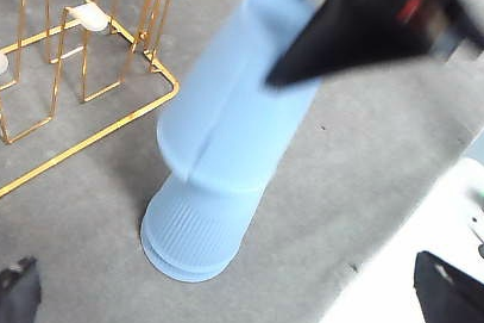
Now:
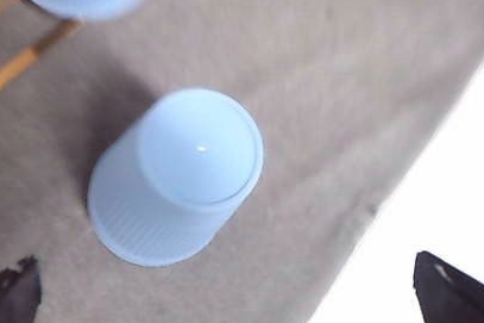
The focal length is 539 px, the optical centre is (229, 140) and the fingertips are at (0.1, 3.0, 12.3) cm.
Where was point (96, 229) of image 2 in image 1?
[145, 248]
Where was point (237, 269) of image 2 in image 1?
[247, 295]
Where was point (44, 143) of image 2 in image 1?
[115, 185]
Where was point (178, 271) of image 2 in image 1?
[202, 288]
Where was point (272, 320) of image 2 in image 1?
out of view
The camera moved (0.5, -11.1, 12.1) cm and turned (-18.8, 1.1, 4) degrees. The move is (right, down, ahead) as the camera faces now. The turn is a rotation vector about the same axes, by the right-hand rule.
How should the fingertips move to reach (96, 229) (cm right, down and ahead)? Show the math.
Match in image 1: (145, 248)
Lens distortion: small
Corrected for the turn = (145, 248) rotated by (18.8, -1.1, -4) degrees = (137, 75)
Parallax in y = 75 - 229 = -154 px
Pixels from centre = 75 - 140 = -65 px
Depth = (focal length * move down - pixels from centre * move ahead) / parallax = (539 * (-11.1) - (-65) * 12.1) / (-154) = (-5982.9 - (-786.5)) / (-154) = -5196.4 / (-154) = 33.7 cm
Right of the camera = (x - centre x) * depth / focal length = (96 - 229) * 33.7 / 539 = -8.3 cm
Down from the camera = (y - centre y) * depth / focal length = (229 - 140) * 33.7 / 539 = 5.6 cm
Offset = (right, down, depth) - fingertips = (-8.3, 5.6, 33.7) - (0.1, 3.0, 12.3) = (-8.4, 2.6, 21.4) cm
If I closed now, would that point be between the fingertips? no
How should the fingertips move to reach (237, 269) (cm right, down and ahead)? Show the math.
Match in image 1: (247, 295)
Lens distortion: small
Corrected for the turn = (247, 295) rotated by (18.8, -1.1, -4) degrees = (240, 113)
Parallax in y = 113 - 269 = -156 px
Pixels from centre = 113 - 140 = -27 px
Depth = (focal length * move down - pixels from centre * move ahead) / parallax = (539 * (-11.1) - (-27) * 12.1) / (-156) = (-5982.9 - (-326.7)) / (-156) = -5656.2 / (-156) = 36.3 cm
Right of the camera = (x - centre x) * depth / focal length = (237 - 229) * 36.3 / 539 = 0.5 cm
Down from the camera = (y - centre y) * depth / focal length = (269 - 140) * 36.3 / 539 = 8.7 cm
Offset = (right, down, depth) - fingertips = (0.5, 8.7, 36.3) - (0.1, 3.0, 12.3) = (0.4, 5.7, 24.0) cm
If I closed now, would that point be between the fingertips? no
